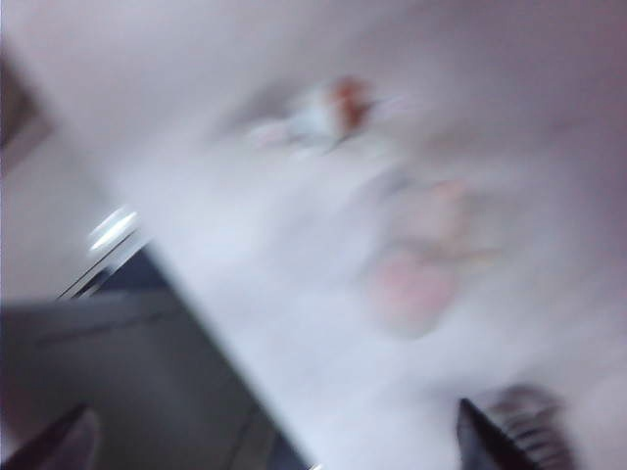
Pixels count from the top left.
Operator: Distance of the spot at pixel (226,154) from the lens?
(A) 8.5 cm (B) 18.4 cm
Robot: B
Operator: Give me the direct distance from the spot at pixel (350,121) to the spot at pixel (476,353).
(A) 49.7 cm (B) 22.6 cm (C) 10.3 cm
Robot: C
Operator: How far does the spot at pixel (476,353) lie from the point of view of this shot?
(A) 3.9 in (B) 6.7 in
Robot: B
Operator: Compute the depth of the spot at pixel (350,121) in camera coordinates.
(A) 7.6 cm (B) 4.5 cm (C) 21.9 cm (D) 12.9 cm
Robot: D
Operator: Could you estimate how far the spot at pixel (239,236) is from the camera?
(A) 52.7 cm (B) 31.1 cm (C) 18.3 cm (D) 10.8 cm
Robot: C
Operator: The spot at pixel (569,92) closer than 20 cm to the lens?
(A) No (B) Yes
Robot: B
